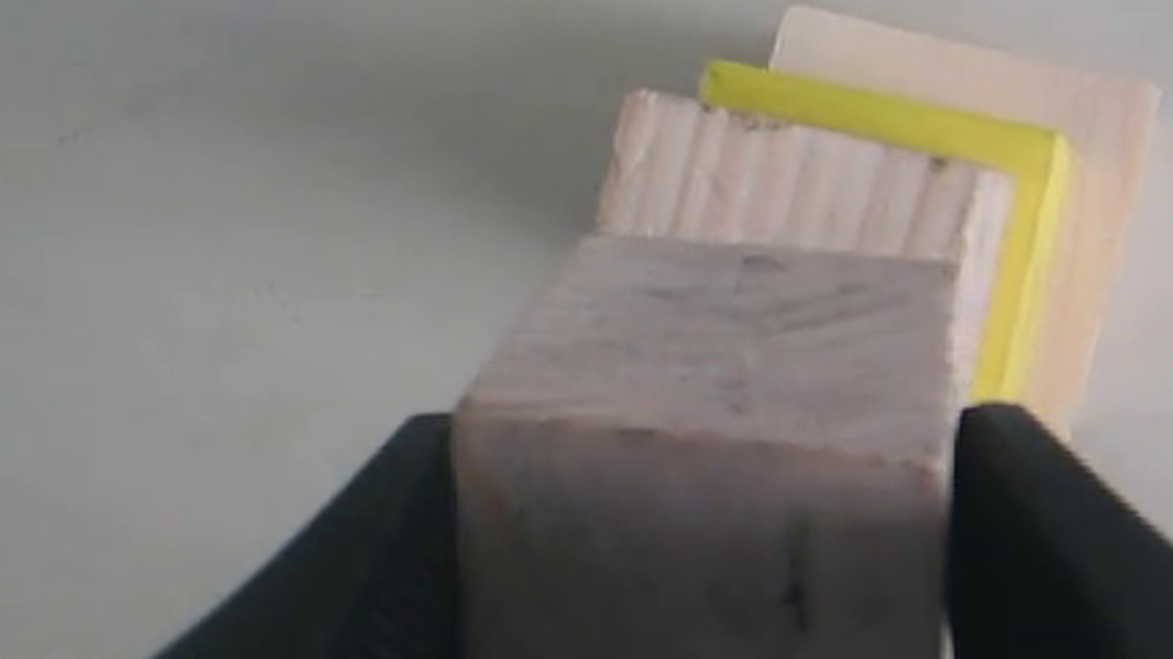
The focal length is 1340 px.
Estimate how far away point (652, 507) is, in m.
0.100
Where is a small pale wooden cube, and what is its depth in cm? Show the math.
Location: (706, 436)
Opposite edges: (460, 532), (941, 559)
Size in pixels = sqrt((941 - 460)^2 + (559 - 532)^2) = 482 px
True size: about 3.6 cm
Distance = focal length * true size / size in pixels = 1340 * 3.6 / 482 = 10.0 cm
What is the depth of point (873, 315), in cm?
11.9
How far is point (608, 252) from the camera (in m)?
0.133
